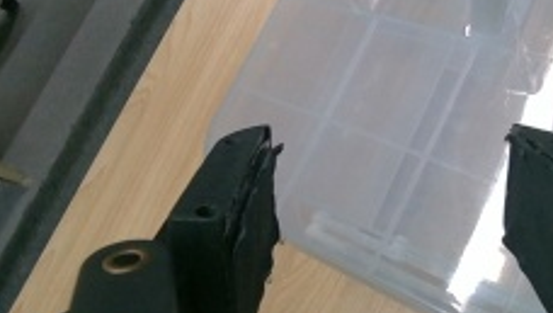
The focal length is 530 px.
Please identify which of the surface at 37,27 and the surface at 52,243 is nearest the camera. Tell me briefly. the surface at 52,243
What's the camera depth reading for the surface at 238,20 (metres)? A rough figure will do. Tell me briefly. Roughly 0.5 m from the viewpoint.
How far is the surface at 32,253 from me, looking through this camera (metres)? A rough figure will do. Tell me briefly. Roughly 1.4 m from the viewpoint.
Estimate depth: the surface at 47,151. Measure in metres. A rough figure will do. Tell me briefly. About 1.5 m from the camera.
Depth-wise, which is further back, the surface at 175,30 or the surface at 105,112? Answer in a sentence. I'd go with the surface at 105,112.
